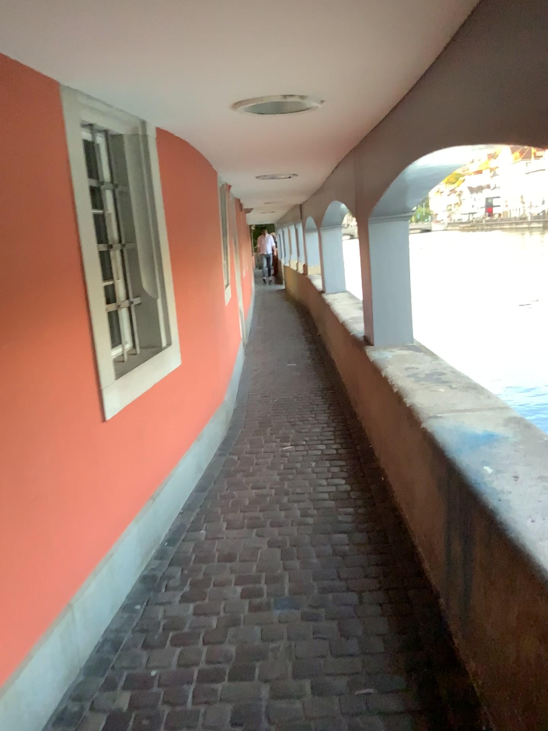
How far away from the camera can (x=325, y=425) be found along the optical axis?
446 cm

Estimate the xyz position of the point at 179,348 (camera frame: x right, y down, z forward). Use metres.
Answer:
(-0.54, -0.05, 3.56)

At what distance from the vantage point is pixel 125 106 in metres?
2.56

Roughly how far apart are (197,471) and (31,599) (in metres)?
1.85

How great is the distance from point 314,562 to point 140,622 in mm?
767

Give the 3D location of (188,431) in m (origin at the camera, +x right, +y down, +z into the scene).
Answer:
(-0.50, 0.44, 3.63)

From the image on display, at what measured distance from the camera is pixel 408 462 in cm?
275

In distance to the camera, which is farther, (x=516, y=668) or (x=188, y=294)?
(x=188, y=294)

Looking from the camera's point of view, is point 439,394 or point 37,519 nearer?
point 37,519

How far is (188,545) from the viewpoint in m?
2.85

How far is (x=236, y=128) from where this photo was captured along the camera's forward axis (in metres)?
3.13

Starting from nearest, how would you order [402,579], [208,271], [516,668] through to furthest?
[516,668], [402,579], [208,271]

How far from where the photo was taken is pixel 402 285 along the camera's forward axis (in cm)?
410

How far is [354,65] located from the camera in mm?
2053

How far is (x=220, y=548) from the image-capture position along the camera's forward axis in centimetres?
281

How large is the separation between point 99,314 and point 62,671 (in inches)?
50.6

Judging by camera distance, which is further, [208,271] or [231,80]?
[208,271]

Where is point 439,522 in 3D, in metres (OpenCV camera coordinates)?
(0.57, 0.57, 2.09)

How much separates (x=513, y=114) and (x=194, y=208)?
274 cm

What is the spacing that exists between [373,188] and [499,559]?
2.52m

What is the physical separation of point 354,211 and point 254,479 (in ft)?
5.98

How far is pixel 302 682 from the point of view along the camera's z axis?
6.36 ft

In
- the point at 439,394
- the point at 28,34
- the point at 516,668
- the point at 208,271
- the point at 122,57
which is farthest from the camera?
the point at 208,271
